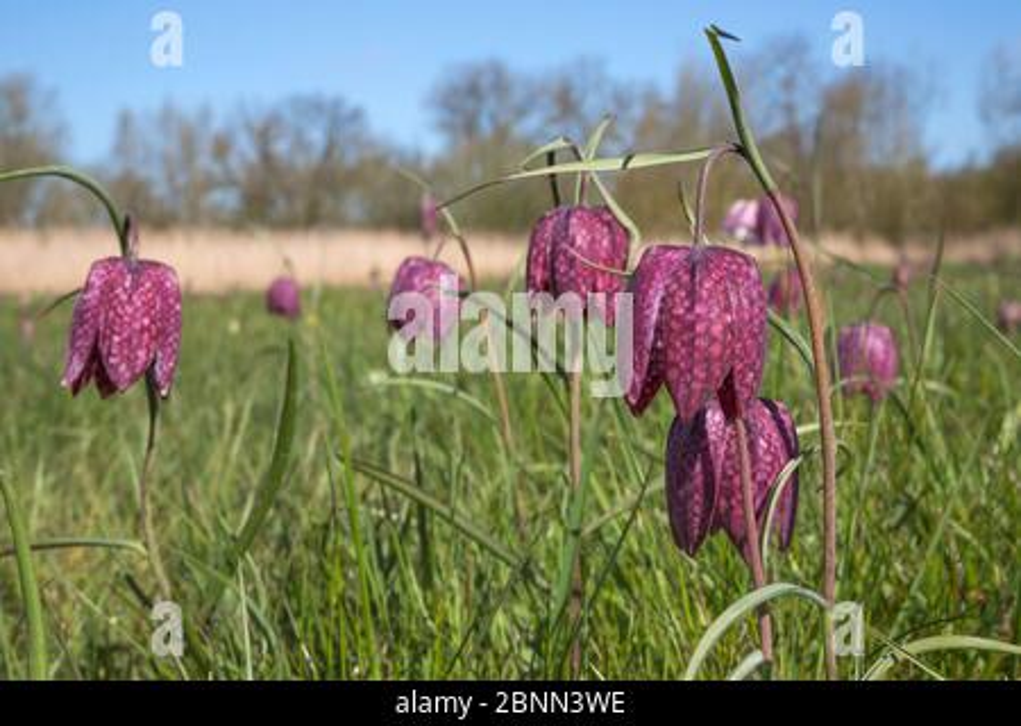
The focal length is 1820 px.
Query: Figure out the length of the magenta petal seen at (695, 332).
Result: close to 4.0 cm
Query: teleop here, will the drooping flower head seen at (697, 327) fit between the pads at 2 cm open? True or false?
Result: False.
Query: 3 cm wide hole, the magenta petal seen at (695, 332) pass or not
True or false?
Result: True.
